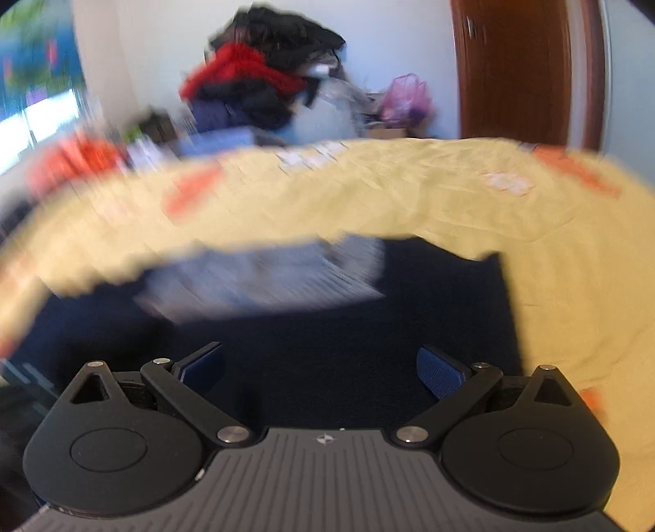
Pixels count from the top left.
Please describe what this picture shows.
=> A dark gripper is positioned before a bed with a yellow patterned cover, on which dark and grey fabric lies, while a pile of clothes and a brown door appear in the blurred background.
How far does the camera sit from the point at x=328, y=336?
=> Somewhere near 16.4 centimetres.
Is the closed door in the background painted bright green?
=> No, the door is brown.
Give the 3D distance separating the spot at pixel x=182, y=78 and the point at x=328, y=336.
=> It's about 265.5 centimetres.
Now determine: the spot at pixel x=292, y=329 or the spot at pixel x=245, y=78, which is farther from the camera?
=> The spot at pixel x=245, y=78 is the farther one.
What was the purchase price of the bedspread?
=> The photo cannot show its price.
